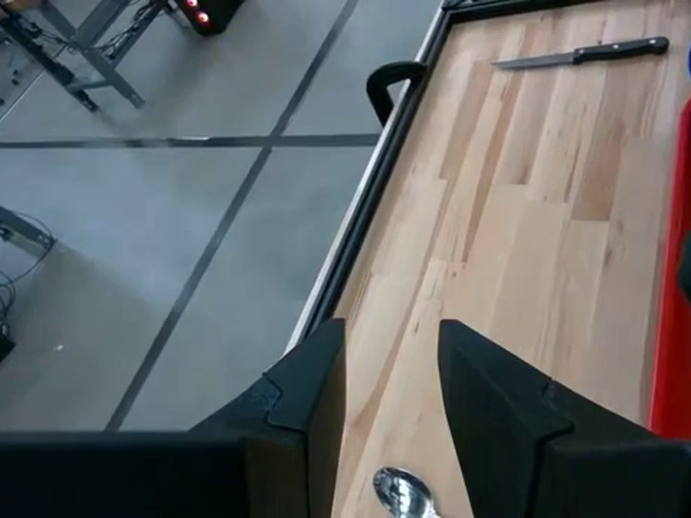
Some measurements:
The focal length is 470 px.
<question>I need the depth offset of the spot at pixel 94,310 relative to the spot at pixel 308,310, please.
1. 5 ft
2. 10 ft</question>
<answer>1</answer>
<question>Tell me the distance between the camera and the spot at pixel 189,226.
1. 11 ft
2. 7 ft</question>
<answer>2</answer>
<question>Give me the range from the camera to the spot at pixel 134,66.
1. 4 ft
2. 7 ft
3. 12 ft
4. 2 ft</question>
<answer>3</answer>
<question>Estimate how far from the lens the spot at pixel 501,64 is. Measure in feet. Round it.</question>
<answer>2 ft</answer>
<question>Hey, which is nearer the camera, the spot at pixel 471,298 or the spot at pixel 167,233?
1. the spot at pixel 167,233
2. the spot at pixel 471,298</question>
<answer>2</answer>
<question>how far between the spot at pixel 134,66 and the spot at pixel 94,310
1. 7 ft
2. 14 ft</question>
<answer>1</answer>
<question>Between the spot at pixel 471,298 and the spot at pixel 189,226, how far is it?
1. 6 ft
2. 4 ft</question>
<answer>1</answer>
